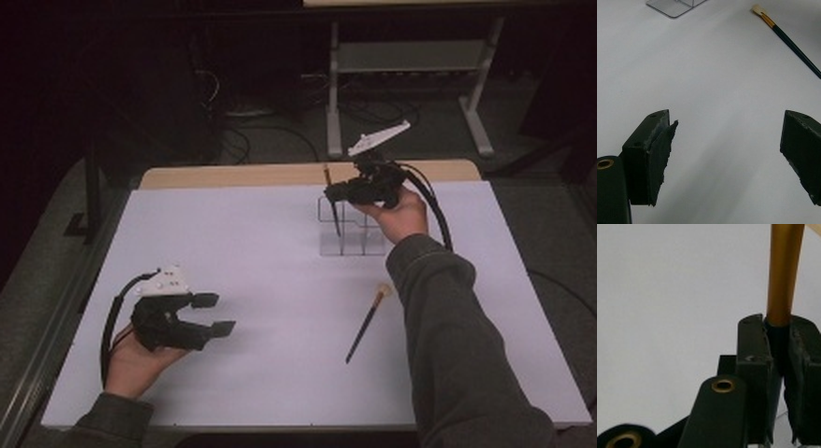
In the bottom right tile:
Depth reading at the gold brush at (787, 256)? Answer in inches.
3.0 inches
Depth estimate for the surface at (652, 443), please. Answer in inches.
2.4 inches
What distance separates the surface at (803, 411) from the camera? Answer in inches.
3.0 inches
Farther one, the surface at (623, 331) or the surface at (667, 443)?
The surface at (623, 331)
